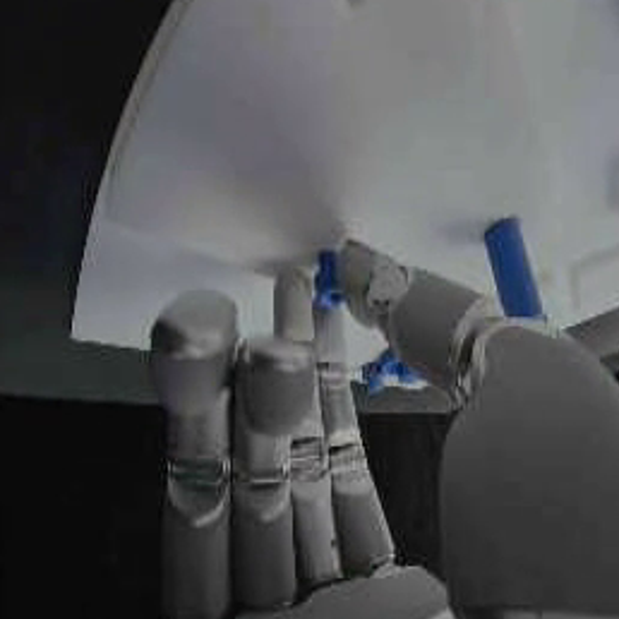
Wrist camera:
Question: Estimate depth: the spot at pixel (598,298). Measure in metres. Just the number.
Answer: 0.215

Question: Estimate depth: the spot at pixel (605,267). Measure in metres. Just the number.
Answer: 0.158

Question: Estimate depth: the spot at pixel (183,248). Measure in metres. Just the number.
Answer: 0.125

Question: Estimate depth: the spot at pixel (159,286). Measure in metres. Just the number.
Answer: 0.145

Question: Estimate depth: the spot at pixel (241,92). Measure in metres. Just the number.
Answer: 0.078

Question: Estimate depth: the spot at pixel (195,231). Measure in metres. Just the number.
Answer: 0.117

